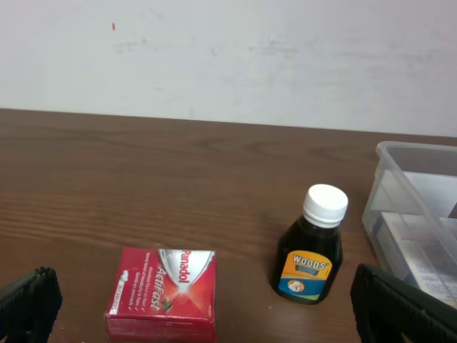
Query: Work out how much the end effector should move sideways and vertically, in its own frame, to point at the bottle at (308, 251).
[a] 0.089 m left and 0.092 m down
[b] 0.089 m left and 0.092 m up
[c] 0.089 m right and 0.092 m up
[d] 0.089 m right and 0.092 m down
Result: [d]
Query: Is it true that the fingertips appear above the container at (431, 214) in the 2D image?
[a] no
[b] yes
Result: [a]
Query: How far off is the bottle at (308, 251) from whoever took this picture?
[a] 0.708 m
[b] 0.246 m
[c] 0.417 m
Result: [b]
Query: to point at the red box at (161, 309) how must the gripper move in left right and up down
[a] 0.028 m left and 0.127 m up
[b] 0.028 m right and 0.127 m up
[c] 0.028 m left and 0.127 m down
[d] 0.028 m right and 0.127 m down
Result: [c]
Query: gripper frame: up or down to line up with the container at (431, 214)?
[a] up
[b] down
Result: [b]
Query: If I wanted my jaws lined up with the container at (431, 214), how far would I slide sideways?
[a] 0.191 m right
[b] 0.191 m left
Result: [a]
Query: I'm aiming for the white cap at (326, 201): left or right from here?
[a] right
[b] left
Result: [a]
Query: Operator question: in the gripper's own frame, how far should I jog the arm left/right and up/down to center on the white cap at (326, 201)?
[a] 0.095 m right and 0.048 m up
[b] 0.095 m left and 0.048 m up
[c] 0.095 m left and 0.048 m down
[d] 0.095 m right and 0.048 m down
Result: [d]
